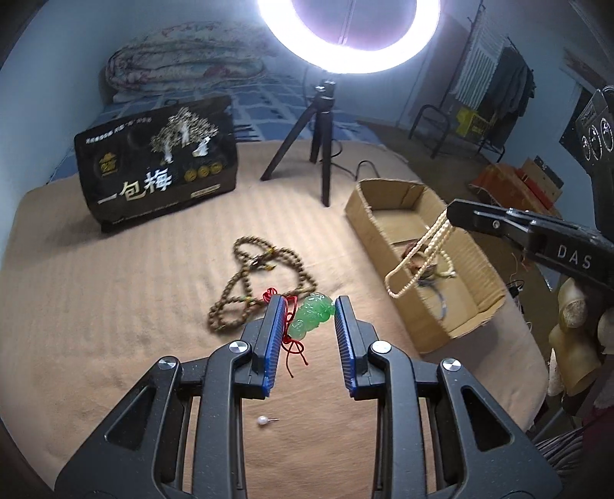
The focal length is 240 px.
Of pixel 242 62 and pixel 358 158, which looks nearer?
pixel 358 158

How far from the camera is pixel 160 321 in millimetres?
212

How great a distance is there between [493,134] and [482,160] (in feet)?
1.972

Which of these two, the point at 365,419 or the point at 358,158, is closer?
the point at 365,419

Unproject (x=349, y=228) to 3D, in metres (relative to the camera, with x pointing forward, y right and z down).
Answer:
(0.371, 0.066, -0.023)

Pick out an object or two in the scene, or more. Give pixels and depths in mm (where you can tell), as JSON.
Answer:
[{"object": "red cord", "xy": [293, 349]}, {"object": "pearl strand", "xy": [418, 255]}, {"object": "green pendant", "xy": [311, 314], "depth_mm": 126}, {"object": "box", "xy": [388, 245], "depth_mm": 276}, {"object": "tan blanket", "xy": [114, 307], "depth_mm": 202}, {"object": "pearl stud", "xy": [263, 420], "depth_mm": 173}]

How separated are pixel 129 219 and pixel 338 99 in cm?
171.9

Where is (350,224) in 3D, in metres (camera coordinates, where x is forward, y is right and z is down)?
(0.377, 0.068, -0.030)

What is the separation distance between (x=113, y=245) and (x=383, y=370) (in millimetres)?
352

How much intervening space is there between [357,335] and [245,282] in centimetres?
20.2

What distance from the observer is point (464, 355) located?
0.255 meters

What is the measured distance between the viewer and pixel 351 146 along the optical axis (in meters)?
0.584

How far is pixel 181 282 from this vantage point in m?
0.249

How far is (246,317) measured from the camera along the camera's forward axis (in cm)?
23.9

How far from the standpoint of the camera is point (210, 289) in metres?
0.254

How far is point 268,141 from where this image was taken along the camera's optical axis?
0.501m

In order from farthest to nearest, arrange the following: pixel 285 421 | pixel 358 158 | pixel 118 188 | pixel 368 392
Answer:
pixel 358 158, pixel 118 188, pixel 285 421, pixel 368 392

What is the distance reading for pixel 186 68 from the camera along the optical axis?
2.202 feet
